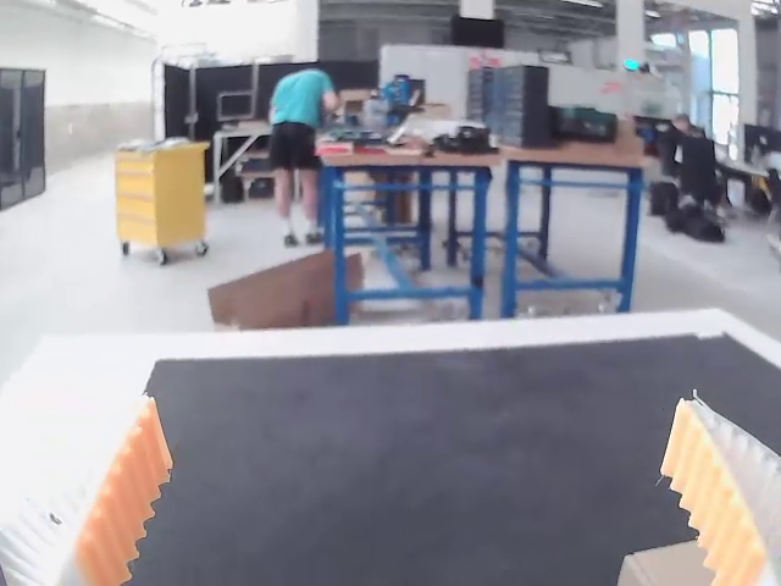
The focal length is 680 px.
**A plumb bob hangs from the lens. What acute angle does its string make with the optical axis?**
74°

